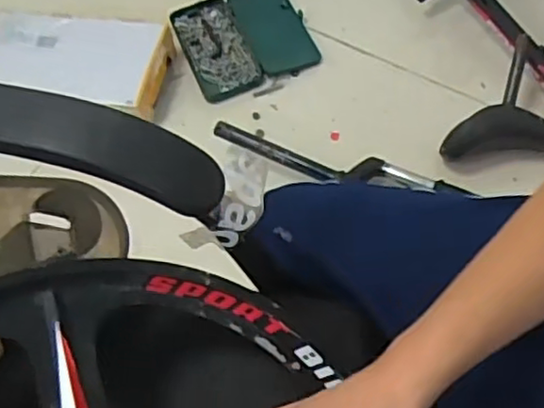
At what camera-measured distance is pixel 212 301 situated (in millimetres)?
483

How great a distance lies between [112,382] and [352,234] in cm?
23.0

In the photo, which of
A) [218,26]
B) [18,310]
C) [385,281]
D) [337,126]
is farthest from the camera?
[218,26]

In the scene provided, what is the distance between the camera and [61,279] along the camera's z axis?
44.3 cm

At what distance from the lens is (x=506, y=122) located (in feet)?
3.445

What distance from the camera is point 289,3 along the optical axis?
1343 millimetres

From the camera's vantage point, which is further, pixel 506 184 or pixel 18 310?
pixel 506 184

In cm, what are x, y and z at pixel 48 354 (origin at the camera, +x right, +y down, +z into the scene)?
(-14.8, 10.0, 44.2)

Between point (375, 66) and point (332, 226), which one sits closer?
point (332, 226)

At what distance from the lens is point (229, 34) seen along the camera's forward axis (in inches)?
51.24

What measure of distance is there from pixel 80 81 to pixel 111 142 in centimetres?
93.6

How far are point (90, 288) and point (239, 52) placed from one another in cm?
90.4

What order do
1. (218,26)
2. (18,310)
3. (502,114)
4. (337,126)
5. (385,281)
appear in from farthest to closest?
(218,26) > (337,126) > (502,114) > (385,281) > (18,310)

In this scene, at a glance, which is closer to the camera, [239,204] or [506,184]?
[239,204]

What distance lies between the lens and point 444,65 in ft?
4.540

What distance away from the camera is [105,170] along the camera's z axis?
0.403m

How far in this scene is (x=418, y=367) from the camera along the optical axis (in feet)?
1.191

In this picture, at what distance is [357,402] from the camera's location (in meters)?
0.363

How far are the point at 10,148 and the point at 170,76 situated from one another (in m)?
0.879

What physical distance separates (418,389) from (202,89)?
968 mm

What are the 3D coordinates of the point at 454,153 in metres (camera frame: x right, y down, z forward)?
(0.307, -0.085, 1.072)

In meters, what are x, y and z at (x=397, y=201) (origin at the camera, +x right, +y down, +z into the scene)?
(0.114, -0.003, 0.581)

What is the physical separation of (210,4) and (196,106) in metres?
0.251
